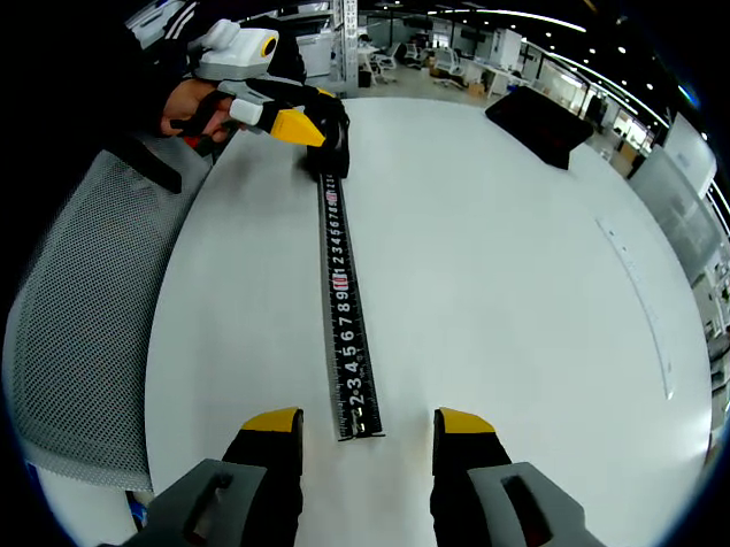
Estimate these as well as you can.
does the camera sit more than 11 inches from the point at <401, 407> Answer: Nope.
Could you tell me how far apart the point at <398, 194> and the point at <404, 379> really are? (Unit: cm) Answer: It's about 17.8 centimeters.
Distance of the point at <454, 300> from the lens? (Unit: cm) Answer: I'd estimate 17.3 centimeters.
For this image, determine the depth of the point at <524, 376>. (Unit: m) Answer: Around 0.138 meters.
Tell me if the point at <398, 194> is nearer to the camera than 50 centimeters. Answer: Yep.
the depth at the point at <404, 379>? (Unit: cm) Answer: Its depth is about 14.2 centimeters.
